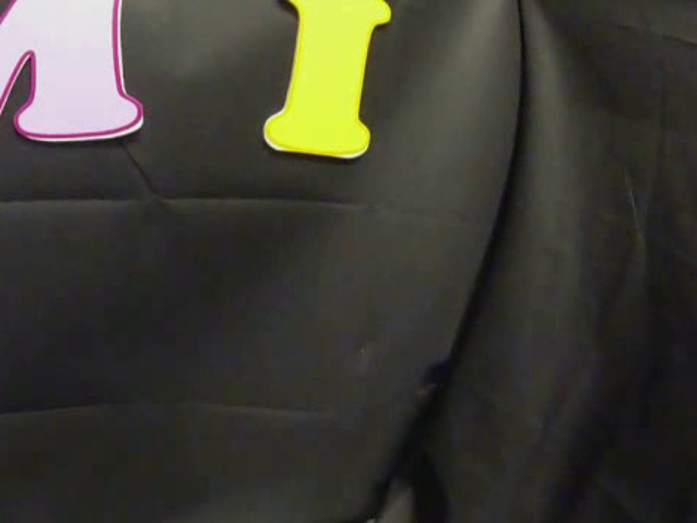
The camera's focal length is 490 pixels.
The distance from the camera to pixel (210, 488) minus the distance to pixel (228, 256) comes out to 0.098 m.
Looking through the camera, pixel (525, 431) is about 0.720 m away.
Pixel (523, 287) is at a depth of 0.760 m.
distance from pixel (210, 488) to pixel (590, 479) is roughly 0.643 m
